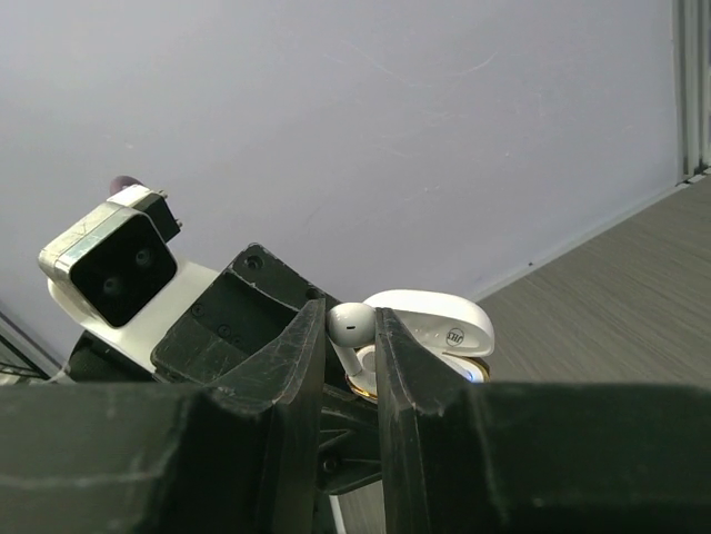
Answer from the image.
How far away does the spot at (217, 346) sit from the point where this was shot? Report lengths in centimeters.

Depth: 17.9 centimeters.

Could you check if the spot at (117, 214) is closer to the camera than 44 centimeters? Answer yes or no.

yes

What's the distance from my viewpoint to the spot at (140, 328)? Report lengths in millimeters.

I'd estimate 194 millimeters.

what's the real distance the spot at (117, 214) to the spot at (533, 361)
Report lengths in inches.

Somewhere around 19.2 inches.

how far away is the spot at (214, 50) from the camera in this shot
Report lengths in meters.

The camera is 0.493 meters from the spot at (214, 50).

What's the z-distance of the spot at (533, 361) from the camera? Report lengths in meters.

0.528 meters from the camera.

